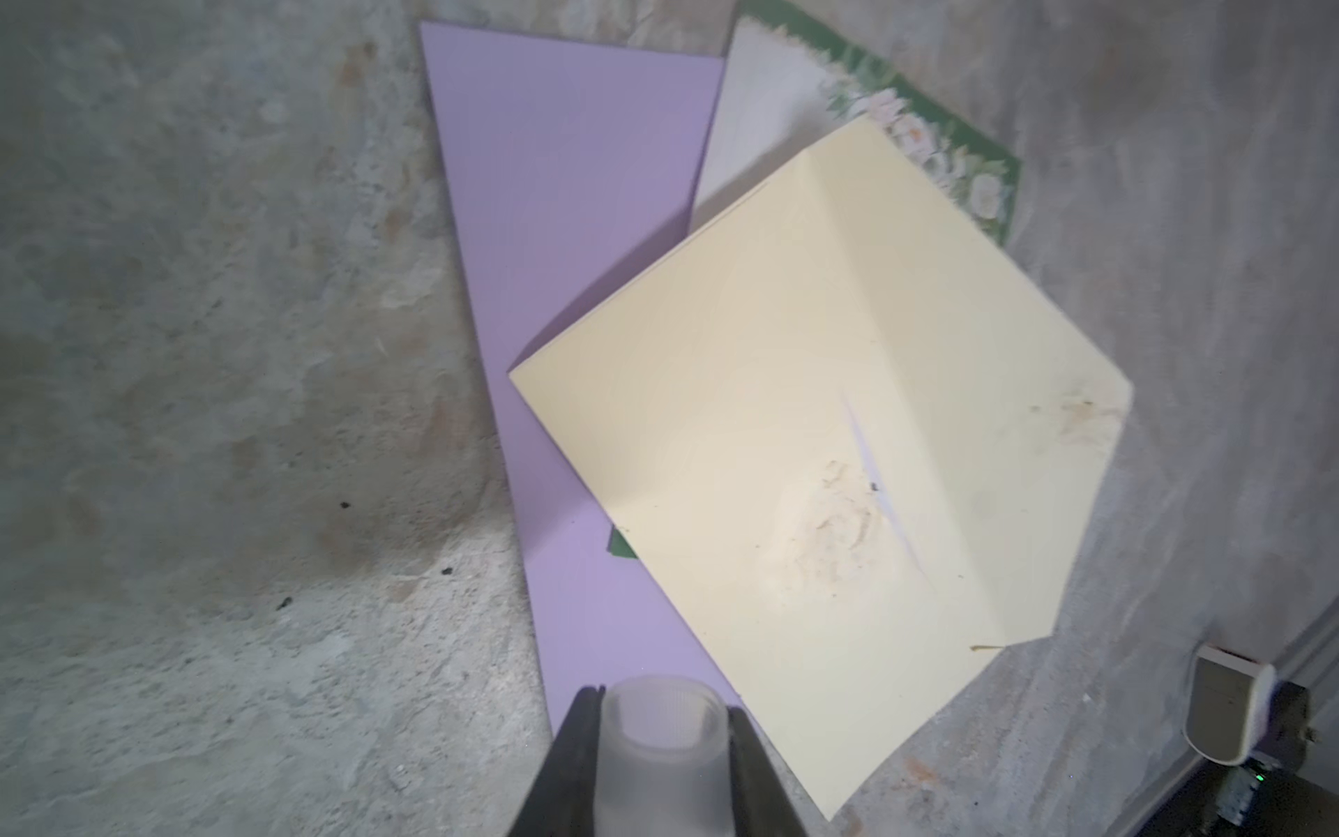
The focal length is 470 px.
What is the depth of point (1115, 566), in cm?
26.2
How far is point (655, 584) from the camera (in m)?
0.157
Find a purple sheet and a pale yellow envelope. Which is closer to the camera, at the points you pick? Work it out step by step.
Purple sheet: pixel (569, 126), depth ≈ 13.0 cm
Pale yellow envelope: pixel (834, 416), depth ≈ 16.3 cm
Compare the depths: 13.0 < 16.3
Answer: purple sheet
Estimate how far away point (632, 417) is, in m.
0.141
